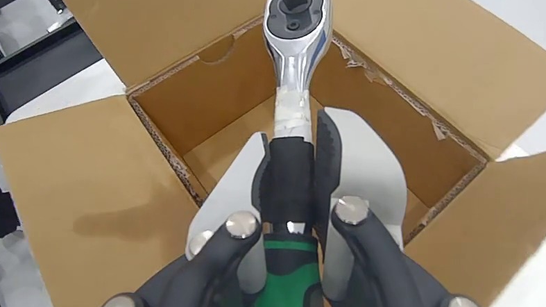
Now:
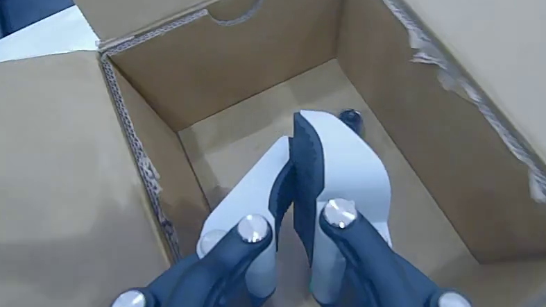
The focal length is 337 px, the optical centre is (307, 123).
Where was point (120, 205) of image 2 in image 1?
[165, 186]
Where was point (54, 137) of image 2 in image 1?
[110, 152]
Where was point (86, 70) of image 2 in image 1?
[121, 107]
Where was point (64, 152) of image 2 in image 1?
[120, 160]
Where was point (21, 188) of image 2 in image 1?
[96, 185]
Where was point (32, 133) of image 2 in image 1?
[94, 151]
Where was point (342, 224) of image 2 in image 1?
moved
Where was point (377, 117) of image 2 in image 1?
hidden
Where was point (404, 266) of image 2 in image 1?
on the gripper
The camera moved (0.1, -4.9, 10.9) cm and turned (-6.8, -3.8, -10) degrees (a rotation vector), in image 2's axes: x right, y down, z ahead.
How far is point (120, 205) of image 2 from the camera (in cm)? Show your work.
In image 1: (165, 186)
Lens distortion: small
Corrected for the turn = (165, 186) rotated by (6.8, 3.8, 10) degrees = (187, 122)
Parallax in y = 122 - 205 = -83 px
Pixels from centre = 122 - 123 = -1 px
Depth = (focal length · move down - pixels from centre · move ahead) / parallax = (337 · (-4.9) - (-1) · 10.9) / (-83) = (-1651.3 - (-10.9)) / (-83) = -1640.4 / (-83) = 19.8 cm
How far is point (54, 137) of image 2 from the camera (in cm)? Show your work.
In image 1: (110, 152)
Lens distortion: small
Corrected for the turn = (110, 152) rotated by (6.8, 3.8, 10) degrees = (140, 80)
Parallax in x = 140 - 54 = 86 px
Pixels from centre = 140 - 307 = -167 px
Depth = (focal length · move right - pixels from centre · move ahead) / parallax = (337 · 0.1 - (-167) · 10.9) / 86 = (33.7 - (-1820.3)) / 86 = 1854 / 86 = 21.6 cm
